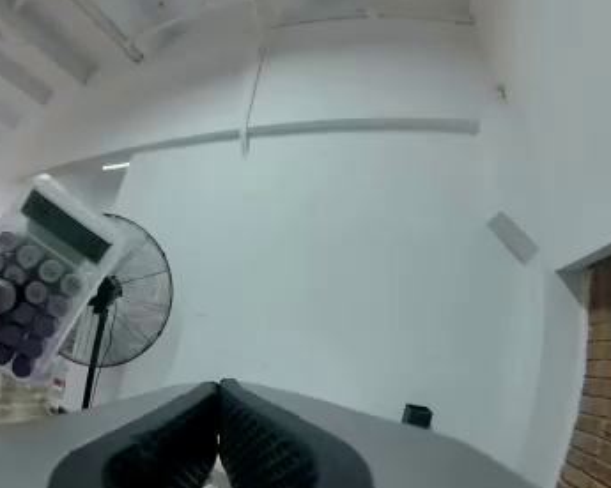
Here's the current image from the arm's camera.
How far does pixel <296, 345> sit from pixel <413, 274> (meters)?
Approximately 0.609 m.

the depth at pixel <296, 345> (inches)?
Approximately 47.6 in.

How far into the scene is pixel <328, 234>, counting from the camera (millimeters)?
Approximately 1358 mm.

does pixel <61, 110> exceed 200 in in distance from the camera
No.

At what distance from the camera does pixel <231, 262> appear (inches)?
Approximately 54.9 in.

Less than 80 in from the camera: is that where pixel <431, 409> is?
Yes.

